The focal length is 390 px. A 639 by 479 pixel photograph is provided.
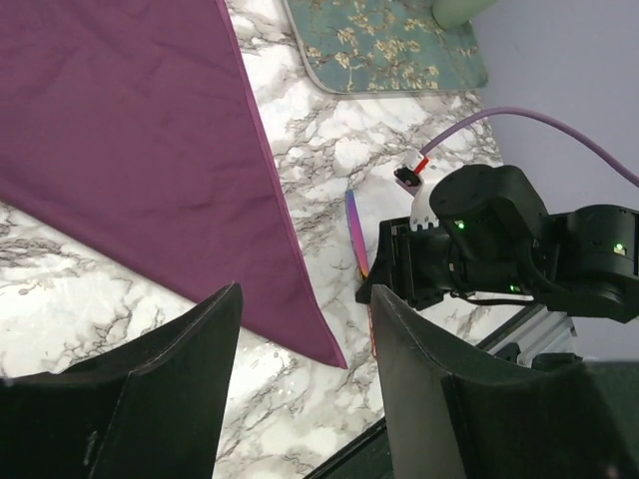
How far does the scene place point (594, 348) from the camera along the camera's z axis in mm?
758

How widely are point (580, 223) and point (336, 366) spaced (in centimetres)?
28.4

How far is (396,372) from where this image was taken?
9.7 centimetres

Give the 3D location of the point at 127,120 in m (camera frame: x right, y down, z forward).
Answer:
(-0.188, -0.120, 0.374)

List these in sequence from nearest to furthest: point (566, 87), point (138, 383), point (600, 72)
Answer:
point (138, 383) < point (600, 72) < point (566, 87)

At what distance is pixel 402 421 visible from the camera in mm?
91

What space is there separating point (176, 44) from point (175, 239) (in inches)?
8.45

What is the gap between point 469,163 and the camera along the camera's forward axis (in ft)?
2.292

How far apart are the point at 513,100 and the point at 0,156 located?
0.791m

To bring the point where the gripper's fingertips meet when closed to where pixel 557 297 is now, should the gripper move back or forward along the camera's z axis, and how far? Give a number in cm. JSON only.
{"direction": "forward", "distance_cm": 15.5}

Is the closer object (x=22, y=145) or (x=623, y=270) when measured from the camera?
(x=623, y=270)

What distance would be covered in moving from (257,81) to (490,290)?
353 millimetres

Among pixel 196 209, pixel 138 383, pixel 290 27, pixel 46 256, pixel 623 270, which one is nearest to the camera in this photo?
pixel 138 383

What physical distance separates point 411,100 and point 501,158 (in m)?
0.254

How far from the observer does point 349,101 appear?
0.554 meters

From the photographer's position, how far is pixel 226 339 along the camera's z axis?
124 mm

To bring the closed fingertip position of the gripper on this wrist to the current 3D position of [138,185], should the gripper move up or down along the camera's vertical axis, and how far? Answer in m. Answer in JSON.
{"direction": "up", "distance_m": 0.075}

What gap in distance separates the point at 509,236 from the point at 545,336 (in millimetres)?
535

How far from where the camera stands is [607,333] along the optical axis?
0.736 meters

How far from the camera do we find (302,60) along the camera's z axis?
0.518 metres

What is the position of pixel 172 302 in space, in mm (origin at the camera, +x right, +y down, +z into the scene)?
(-142, 55, 368)

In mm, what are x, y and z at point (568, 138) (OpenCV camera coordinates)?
(441, -190, 693)

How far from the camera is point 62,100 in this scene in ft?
1.133

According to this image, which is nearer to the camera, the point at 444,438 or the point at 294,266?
the point at 444,438

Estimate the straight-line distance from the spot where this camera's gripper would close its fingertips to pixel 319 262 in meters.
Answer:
0.323

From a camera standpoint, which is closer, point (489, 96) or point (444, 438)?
point (444, 438)

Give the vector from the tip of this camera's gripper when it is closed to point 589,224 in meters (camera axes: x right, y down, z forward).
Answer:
(0.213, -0.034, 0.150)
